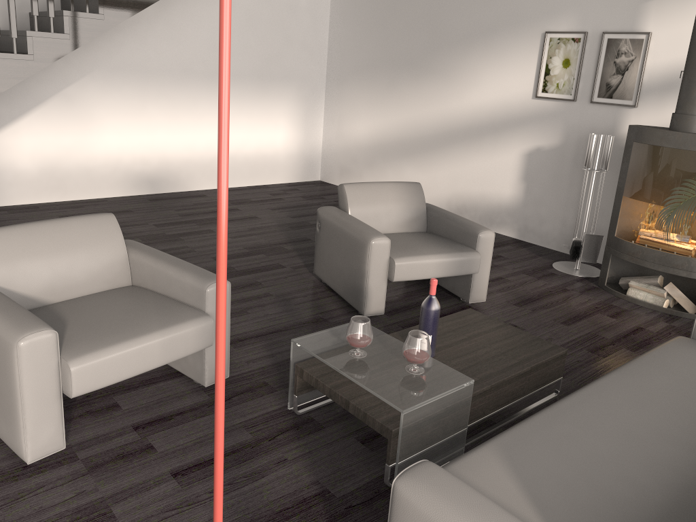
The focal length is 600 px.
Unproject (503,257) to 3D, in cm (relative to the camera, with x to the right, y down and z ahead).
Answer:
(135, 18, 523)

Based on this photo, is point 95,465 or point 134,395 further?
point 134,395

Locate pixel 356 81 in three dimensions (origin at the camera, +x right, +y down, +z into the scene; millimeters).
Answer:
(104, -1901, 7351)

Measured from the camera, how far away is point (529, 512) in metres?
1.57

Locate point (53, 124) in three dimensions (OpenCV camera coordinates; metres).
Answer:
(-2.84, -1.10, 5.81)

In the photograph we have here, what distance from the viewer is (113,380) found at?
7.51 ft

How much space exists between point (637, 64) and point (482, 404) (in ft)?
11.6

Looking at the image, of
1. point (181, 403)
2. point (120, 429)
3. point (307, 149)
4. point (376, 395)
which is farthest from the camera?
point (307, 149)

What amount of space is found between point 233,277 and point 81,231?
154 centimetres

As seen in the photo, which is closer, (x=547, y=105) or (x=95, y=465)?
(x=95, y=465)

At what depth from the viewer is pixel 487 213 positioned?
6114 mm

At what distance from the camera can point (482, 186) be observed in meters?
6.12

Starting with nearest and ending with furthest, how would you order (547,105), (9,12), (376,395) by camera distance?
(376,395)
(9,12)
(547,105)

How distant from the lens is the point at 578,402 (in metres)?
2.11

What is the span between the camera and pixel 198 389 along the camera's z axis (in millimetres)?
2809

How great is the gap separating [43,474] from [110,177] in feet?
15.1

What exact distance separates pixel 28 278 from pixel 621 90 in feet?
14.8

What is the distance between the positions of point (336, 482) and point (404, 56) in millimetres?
5374

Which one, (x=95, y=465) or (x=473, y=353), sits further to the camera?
(x=473, y=353)

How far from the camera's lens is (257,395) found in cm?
280

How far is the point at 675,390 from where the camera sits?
2255 millimetres

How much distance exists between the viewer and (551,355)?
9.38 feet

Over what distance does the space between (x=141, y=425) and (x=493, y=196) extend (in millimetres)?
4386
